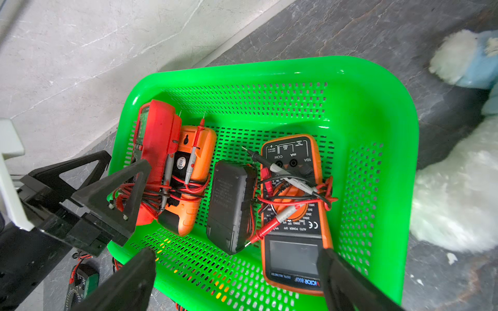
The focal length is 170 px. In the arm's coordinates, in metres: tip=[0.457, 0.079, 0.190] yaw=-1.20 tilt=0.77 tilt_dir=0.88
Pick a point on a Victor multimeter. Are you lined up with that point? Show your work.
Victor multimeter: pixel (293, 244)
Where the gripper would land, going straight down: (284, 222)
Offset right in the image ~ 0.007 m
Offset up in the image ~ -0.023 m
Image right, in the arm's axes = (cos(yaw), sin(yaw)) = (cos(-1.20), sin(-1.20)) = (0.362, -0.932)
Image up, in the arm's axes = (-sin(yaw), cos(yaw)) = (0.932, 0.362)
Move = offset right * image right + offset up * image up = 0.007 * (0.362, -0.932) + (-0.023) * (0.932, 0.362) = (-0.019, -0.015) m
Target = tip + move = (0.457, 0.079) + (-0.019, -0.015) = (0.438, 0.064) m
Distance to move = sqrt((-0.019)**2 + (-0.015)**2) = 0.024 m
Lined up (within 0.02 m)? 0.024 >= 0.02, so no
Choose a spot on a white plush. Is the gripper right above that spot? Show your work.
White plush: pixel (445, 198)
Where the gripper would land, going straight down: (284, 222)
Offset right in the image ~ 0.132 m
Offset up in the image ~ 0.029 m
Image right, in the arm's axes = (cos(yaw), sin(yaw)) = (cos(-1.20), sin(-1.20)) = (0.362, -0.932)
Image up, in the arm's axes = (-sin(yaw), cos(yaw)) = (0.932, 0.362)
Move = offset right * image right + offset up * image up = 0.132 * (0.362, -0.932) + 0.029 * (0.932, 0.362) = (0.075, -0.113) m
Target = tip + move = (0.457, 0.079) + (0.075, -0.113) = (0.532, -0.034) m
Distance to move = sqrt(0.075**2 + (-0.113)**2) = 0.136 m
Lined up (within 0.02 m)? 0.136 >= 0.02, so no
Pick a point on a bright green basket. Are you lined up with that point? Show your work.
Bright green basket: pixel (338, 98)
Where the gripper would land, going straight down: (284, 222)
Offset right in the image ~ 0.064 m
Offset up in the image ~ 0.125 m
Image right, in the arm's axes = (cos(yaw), sin(yaw)) = (cos(-1.20), sin(-1.20)) = (0.362, -0.932)
Image up, in the arm's axes = (-sin(yaw), cos(yaw)) = (0.932, 0.362)
Move = offset right * image right + offset up * image up = 0.064 * (0.362, -0.932) + 0.125 * (0.932, 0.362) = (0.140, -0.014) m
Target = tip + move = (0.457, 0.079) + (0.140, -0.014) = (0.597, 0.065) m
Distance to move = sqrt(0.140**2 + (-0.014)**2) = 0.141 m
Lined up (within 0.02 m)? 0.141 >= 0.02, so no
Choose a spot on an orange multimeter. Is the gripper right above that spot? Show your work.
Orange multimeter: pixel (177, 217)
Where the gripper would land, going straight down: (284, 222)
Offset right in the image ~ -0.167 m
Offset up in the image ~ -0.006 m (measured parallel to the ground, though from here the point appears above the landing spot)
Image right, in the arm's axes = (cos(yaw), sin(yaw)) = (cos(-1.20), sin(-1.20)) = (0.362, -0.932)
Image up, in the arm's axes = (-sin(yaw), cos(yaw)) = (0.932, 0.362)
Move = offset right * image right + offset up * image up = -0.167 * (0.362, -0.932) + (-0.006) * (0.932, 0.362) = (-0.066, 0.153) m
Target = tip + move = (0.457, 0.079) + (-0.066, 0.153) = (0.391, 0.232) m
Distance to move = sqrt((-0.066)**2 + 0.153**2) = 0.167 m
Lined up (within 0.02 m)? 0.167 >= 0.02, so no
